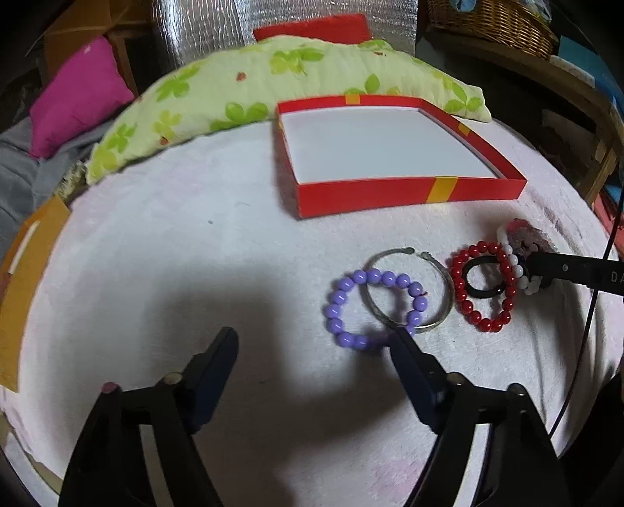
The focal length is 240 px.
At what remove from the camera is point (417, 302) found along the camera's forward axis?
0.134 m

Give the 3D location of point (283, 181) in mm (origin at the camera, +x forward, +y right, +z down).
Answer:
(229, -28, -87)

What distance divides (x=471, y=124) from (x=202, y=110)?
518 mm

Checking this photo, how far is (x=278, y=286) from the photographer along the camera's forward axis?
15.9cm

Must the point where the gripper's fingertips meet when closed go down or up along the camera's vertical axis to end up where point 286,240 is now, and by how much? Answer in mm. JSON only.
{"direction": "up", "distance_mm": 56}

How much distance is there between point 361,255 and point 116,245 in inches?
9.99

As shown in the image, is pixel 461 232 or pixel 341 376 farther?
pixel 461 232

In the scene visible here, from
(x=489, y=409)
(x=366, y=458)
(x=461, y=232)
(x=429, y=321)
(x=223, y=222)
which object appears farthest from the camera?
(x=223, y=222)

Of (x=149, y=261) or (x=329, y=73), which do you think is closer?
(x=149, y=261)

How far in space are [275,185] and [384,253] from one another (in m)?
0.128

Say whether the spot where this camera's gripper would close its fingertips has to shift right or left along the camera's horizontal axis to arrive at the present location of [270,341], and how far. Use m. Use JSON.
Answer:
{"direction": "left", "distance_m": 0.025}

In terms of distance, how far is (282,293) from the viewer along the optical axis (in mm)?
156

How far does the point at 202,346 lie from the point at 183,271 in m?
0.068

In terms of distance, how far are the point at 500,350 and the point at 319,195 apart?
0.565 feet

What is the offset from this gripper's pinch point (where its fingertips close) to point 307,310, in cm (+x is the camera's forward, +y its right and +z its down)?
(1.7, -0.3, -0.8)

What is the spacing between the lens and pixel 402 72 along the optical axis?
12.00 inches

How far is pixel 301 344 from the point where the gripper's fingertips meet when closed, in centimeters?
1.3

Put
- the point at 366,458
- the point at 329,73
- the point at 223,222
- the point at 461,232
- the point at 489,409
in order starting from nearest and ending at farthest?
the point at 489,409, the point at 366,458, the point at 461,232, the point at 223,222, the point at 329,73

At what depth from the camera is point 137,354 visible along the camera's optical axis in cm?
13.2

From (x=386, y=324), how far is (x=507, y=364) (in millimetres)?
95

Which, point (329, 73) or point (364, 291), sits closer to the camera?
point (364, 291)

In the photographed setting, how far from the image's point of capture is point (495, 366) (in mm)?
111

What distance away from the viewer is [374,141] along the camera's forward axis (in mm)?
256

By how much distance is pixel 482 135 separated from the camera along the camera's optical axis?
1.040ft

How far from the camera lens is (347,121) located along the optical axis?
298 millimetres

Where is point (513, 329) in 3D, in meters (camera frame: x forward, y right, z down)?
(0.122, 0.145, 0.044)

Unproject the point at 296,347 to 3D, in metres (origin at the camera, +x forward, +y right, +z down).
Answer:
(0.135, -0.009, 0.047)
